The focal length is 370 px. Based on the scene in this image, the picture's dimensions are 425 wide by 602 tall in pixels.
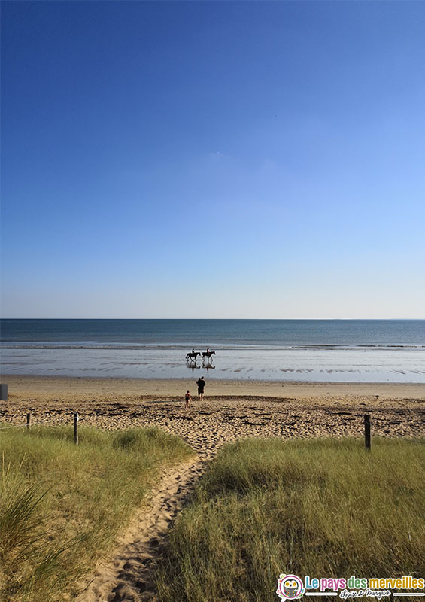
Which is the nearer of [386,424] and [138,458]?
[138,458]

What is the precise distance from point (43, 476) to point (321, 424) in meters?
12.1

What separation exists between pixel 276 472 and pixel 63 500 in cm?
430

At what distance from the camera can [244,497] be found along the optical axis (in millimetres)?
7074

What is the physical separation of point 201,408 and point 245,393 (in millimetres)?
5675

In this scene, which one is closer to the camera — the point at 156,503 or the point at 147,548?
the point at 147,548

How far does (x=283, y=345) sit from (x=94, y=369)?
143 feet

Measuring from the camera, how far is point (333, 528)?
538 centimetres

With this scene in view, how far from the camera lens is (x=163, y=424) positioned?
16.3 m

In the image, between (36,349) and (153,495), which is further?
(36,349)

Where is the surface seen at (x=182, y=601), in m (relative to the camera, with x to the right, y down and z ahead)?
(-0.35, 3.51, 4.30)

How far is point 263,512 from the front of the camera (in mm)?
6102

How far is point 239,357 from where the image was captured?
159 feet

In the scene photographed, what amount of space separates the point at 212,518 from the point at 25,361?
44.0 meters

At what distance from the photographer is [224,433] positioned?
1474cm

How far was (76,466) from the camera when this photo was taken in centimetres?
813

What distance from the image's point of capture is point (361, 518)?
5.57 metres

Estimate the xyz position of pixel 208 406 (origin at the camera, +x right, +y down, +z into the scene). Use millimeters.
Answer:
(-209, 5864, 20406)

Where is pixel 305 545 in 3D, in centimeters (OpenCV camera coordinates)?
(127, 337, 507)

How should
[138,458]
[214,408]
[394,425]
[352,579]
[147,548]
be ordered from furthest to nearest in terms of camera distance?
1. [214,408]
2. [394,425]
3. [138,458]
4. [147,548]
5. [352,579]

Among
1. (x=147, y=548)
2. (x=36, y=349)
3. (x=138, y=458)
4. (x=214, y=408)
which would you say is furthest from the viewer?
(x=36, y=349)

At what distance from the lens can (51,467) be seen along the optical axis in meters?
7.91

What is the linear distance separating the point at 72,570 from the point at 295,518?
130 inches
